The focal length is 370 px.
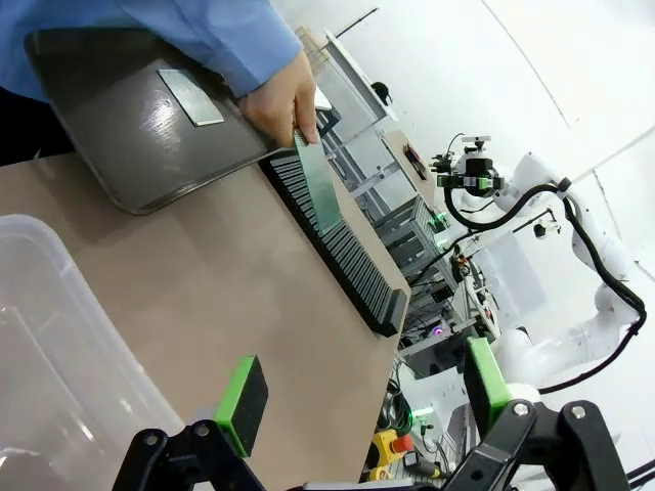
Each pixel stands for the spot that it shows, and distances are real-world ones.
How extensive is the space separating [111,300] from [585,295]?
15.193 feet

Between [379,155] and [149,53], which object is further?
[379,155]

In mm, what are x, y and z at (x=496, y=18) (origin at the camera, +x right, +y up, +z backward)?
(1865, 2572, -3254)

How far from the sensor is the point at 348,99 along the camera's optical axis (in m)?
3.824

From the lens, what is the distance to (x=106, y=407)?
0.242 metres

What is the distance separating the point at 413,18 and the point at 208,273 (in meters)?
4.201

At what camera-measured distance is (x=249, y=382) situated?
0.409ft

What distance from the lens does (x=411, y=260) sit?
2.643 metres

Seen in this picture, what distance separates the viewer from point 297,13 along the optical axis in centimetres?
388.2

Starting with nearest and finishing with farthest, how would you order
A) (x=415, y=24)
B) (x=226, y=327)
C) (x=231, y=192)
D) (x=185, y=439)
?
(x=185, y=439)
(x=226, y=327)
(x=231, y=192)
(x=415, y=24)

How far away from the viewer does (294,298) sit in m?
0.610

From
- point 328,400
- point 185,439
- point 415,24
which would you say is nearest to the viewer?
point 185,439

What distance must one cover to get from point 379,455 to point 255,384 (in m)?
0.738

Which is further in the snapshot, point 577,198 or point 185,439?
point 577,198

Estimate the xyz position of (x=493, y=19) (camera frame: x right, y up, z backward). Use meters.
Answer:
(1.830, 2.560, -3.270)

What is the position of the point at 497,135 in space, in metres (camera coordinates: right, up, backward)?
(1.910, 1.300, -3.761)

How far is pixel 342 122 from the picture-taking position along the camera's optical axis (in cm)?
393.5

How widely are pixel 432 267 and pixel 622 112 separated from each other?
127.61 inches

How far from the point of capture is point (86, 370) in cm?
23.6

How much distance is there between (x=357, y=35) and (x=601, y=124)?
9.964 ft

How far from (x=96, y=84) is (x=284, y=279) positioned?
1.352 ft

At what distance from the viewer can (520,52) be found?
3319 millimetres

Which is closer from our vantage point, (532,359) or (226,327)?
(226,327)
